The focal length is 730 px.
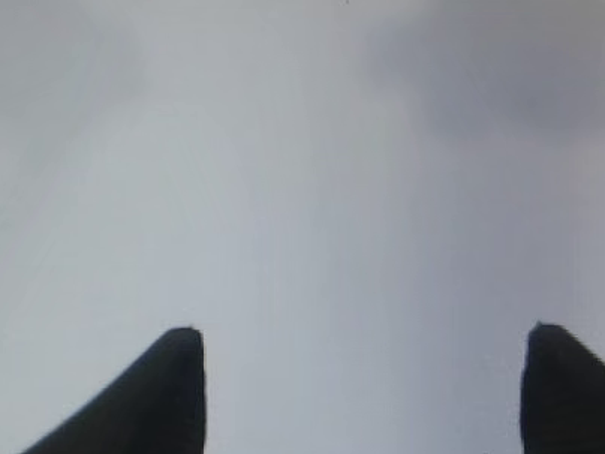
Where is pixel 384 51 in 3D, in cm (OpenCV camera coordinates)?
(3.4, -7.3, 30.0)

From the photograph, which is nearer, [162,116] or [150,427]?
[150,427]

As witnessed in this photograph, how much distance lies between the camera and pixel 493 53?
0.30m

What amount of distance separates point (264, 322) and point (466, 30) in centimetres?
14.7

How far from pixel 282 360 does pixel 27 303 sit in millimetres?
103

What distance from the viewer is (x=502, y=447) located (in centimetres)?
31.4

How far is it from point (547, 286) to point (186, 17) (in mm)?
187

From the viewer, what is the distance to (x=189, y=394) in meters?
0.11

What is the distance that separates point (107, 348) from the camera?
0.30 metres

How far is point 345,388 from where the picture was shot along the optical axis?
1.016 feet

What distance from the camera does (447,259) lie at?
0.31 meters

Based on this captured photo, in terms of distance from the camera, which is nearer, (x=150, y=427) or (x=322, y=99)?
(x=150, y=427)

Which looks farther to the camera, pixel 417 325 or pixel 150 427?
pixel 417 325

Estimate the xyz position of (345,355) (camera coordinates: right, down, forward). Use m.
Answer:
(0.018, 0.053, 0.309)

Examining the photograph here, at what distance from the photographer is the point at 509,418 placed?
31.4 cm

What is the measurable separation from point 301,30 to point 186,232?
9.5 centimetres

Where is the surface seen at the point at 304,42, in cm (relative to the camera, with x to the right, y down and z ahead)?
(0.1, -7.5, 29.9)

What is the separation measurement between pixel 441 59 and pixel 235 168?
0.10m

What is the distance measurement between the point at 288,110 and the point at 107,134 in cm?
7.3

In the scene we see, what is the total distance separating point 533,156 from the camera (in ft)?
1.00

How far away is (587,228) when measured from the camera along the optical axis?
0.31 meters
